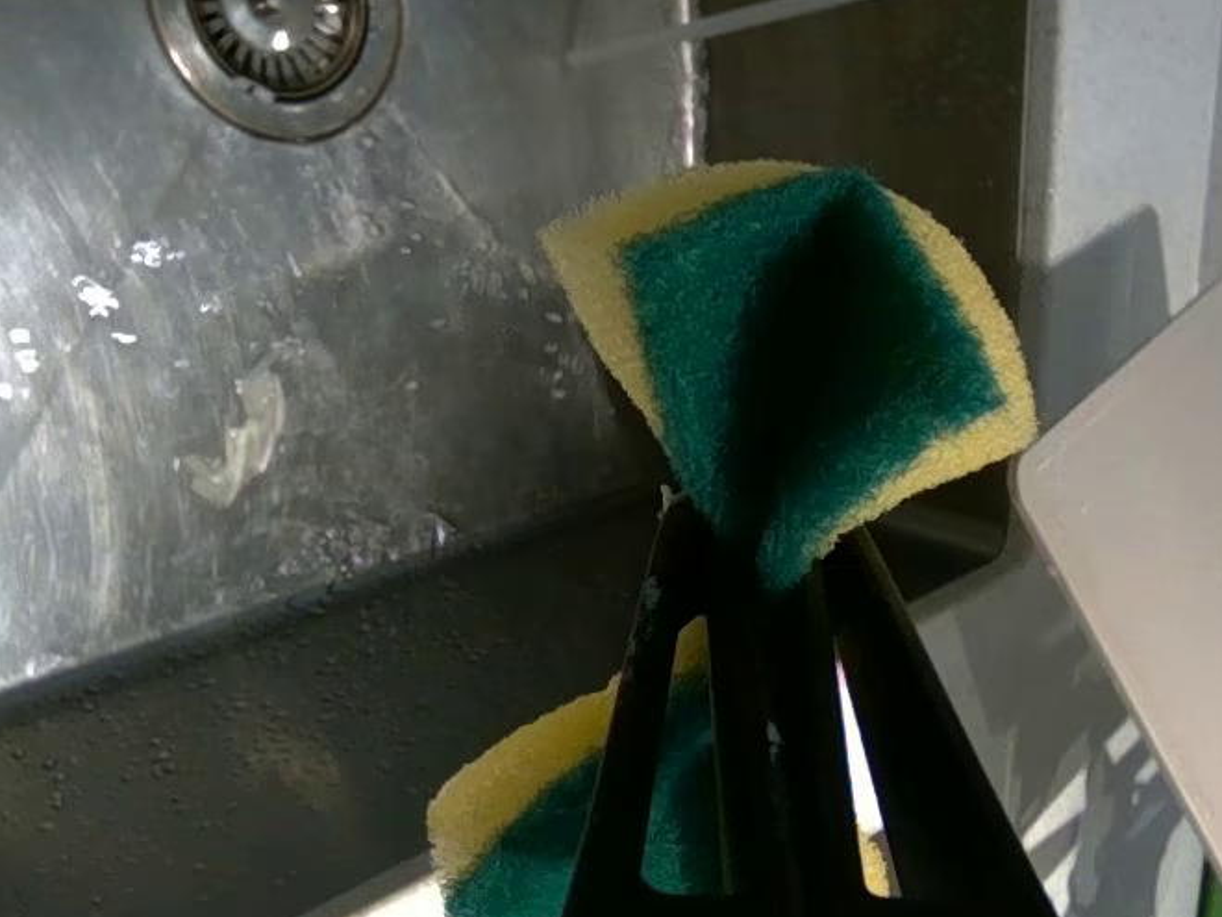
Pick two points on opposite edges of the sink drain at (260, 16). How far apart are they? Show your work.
Physical size ≈ 11.0 cm
Edge pixels: (152, 16), (400, 16)
Size in the image = 400 - 152 = 248 px
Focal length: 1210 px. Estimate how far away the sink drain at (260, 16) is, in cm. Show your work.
Distance from the camera = focal length * physical size / size in the image = 1210 * 11.0 / 248 = 53.7 cm
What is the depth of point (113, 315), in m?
0.489
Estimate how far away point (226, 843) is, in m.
0.412
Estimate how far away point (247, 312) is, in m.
0.526
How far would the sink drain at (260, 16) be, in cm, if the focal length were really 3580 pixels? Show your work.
Distance from the camera = focal length * physical size / size in the image = 3580 * 11.0 / 248 = 158.8 cm
